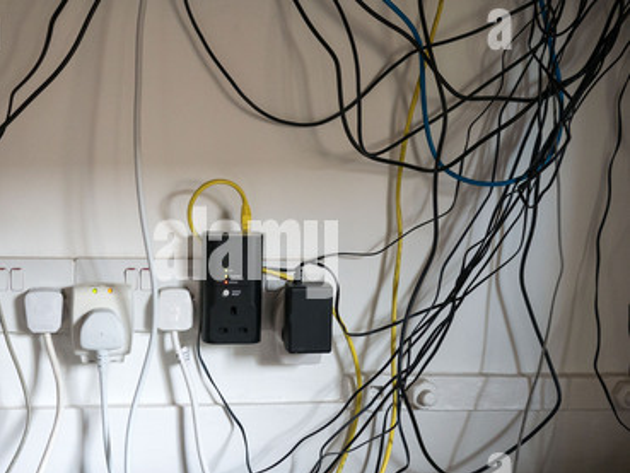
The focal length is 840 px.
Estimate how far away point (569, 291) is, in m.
0.98
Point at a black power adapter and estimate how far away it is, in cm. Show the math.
Pixel: (231, 287)
Endpoints: (229, 342), (234, 233)
Span in pixels = √((234 − 229)² + (342 − 233)²) = 109 px
Physical span ≈ 11.8 cm
Distance from the camera = focal length × physical span / span in pixels = 840 × 11.8 / 109 = 90.9 cm
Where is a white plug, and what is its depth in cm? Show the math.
Pixel: (101, 321)
Endpoints: (101, 286), (103, 361)
Span in pixels = √((103 − 101)² + (361 − 286)²) = 75 px
Physical span ≈ 8.1 cm
Distance from the camera = focal length × physical span / span in pixels = 840 × 8.1 / 75 = 90.7 cm
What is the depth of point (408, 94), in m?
0.93
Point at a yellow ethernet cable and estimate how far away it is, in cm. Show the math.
Pixel: (224, 183)
Endpoints: (190, 202), (250, 205)
Span in pixels = √((250 − 190)² + (205 − 202)²) = 60 px
Physical span ≈ 6.6 cm
Distance from the camera = focal length × physical span / span in pixels = 840 × 6.6 / 60 = 92.4 cm
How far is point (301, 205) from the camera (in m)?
0.94
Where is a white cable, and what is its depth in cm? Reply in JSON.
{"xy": [55, 422], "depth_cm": 92.6}
